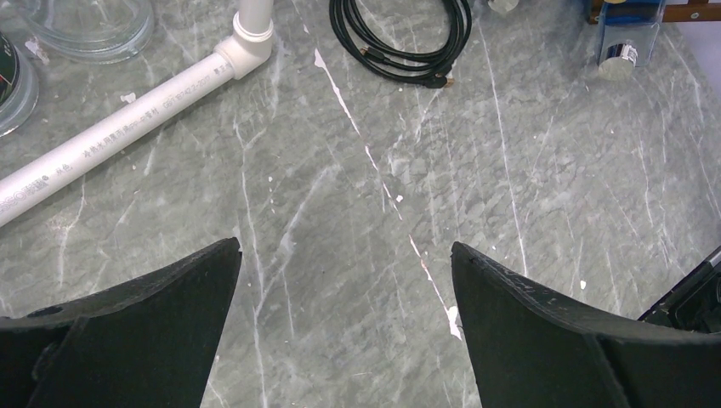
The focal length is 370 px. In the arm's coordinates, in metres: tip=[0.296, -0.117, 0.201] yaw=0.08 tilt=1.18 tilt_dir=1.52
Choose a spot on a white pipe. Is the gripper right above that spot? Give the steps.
White pipe: pixel (31, 184)
Spot straight below the gripper: (289, 280)
Gap right in the picture ≈ -0.189 m
Gap up in the picture ≈ 0.057 m
Picture right, in the arm's axes = (cos(yaw), sin(yaw)) = (cos(0.08), sin(0.08)) = (0.997, 0.080)
Picture up, in the arm's axes = (-sin(yaw), cos(yaw)) = (-0.080, 0.997)
Move = gap right · picture right + gap up · picture up = -0.189 · (0.997, 0.080) + 0.057 · (-0.080, 0.997) = (-0.193, 0.042) m
New position = tip + move = (0.296, -0.117) + (-0.193, 0.042) = (0.103, -0.075) m
Length of the move = √((-0.193)² + 0.042²) = 0.198 m
Lined up (within 0.02 m)? 0.198 ≥ 0.02, so no
